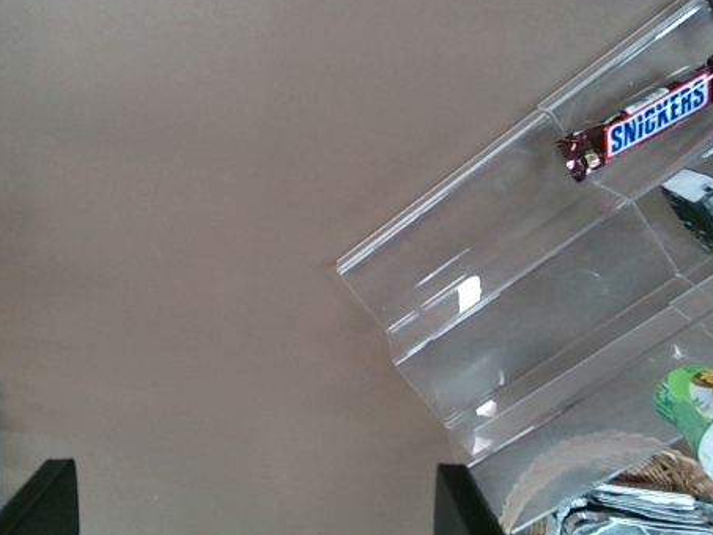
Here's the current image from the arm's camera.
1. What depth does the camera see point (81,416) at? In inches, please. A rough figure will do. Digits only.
26
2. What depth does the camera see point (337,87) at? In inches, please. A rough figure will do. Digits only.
22
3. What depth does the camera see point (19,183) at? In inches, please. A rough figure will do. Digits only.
23
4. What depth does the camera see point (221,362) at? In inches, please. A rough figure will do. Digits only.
25
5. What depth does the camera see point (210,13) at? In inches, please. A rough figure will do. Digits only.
21
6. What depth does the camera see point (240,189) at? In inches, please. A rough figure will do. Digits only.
23
